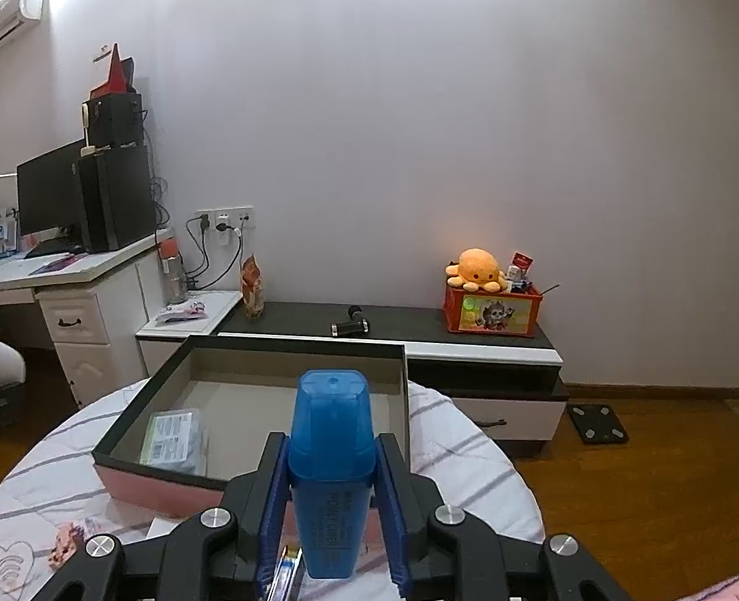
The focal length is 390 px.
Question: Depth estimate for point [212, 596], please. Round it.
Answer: 5 centimetres

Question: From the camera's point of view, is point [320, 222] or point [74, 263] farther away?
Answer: Point [320, 222]

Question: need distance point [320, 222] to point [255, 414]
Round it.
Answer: 109 centimetres

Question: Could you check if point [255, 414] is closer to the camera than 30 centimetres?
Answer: Nope

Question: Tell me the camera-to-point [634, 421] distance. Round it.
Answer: 143 centimetres

